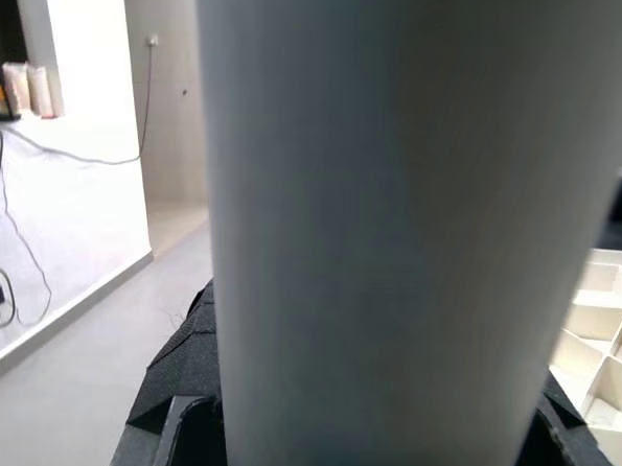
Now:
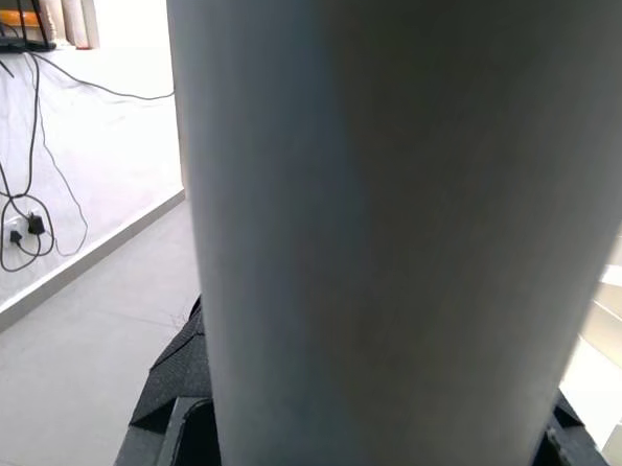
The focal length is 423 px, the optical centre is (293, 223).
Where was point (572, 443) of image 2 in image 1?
on the gripper
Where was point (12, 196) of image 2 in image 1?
out of view
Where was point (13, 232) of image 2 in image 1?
out of view
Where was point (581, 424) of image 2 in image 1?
on the gripper
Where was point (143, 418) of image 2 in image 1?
on the gripper
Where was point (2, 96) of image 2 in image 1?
out of view
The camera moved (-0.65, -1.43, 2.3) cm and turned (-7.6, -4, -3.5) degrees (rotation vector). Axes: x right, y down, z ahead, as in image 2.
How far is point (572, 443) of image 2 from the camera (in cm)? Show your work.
Match in image 1: it moves with the camera, so can't triangulate
Depth by eye ~ 6.2 cm
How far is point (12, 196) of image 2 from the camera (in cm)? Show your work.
Match in image 1: out of view, so can't triangulate
Depth by eye ~ 120.2 cm
